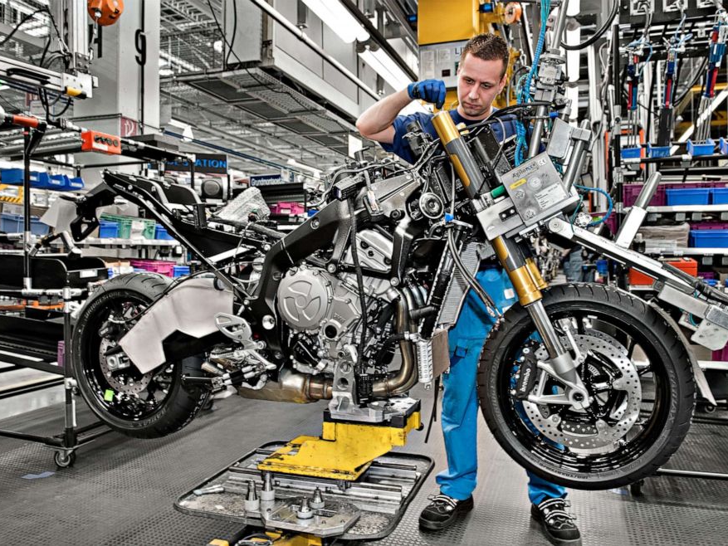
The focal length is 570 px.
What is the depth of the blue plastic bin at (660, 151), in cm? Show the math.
Opposite edges: (647, 152), (670, 152)
Physical span ≈ 13.9 cm
Span in the image = 670 - 647 = 23 px
Distance from the camera = focal length · physical span / span in the image = 570 · 13.9 / 23 = 344.5 cm
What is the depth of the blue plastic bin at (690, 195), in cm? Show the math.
Opposite edges: (666, 197), (710, 196)
Physical span ≈ 28.1 cm
Span in the image = √((710 - 666)² + (197 - 196)²) = 44 px
Distance from the camera = focal length · physical span / span in the image = 570 · 28.1 / 44 = 364.0 cm
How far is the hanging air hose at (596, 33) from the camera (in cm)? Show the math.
Opposite edges: (563, 48), (620, 0)
Physical span ≈ 25.1 cm
Span in the image = √((620 - 563)² + (48 - 0)²) = 75 px
Distance from the camera = focal length · physical span / span in the image = 570 · 25.1 / 75 = 190.8 cm
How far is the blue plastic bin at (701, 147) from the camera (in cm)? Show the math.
Opposite edges: (687, 148), (715, 146)
Physical span ≈ 16.4 cm
Span in the image = √((715 - 687)² + (148 - 146)²) = 28 px
Distance from the camera = focal length · physical span / span in the image = 570 · 16.4 / 28 = 333.9 cm
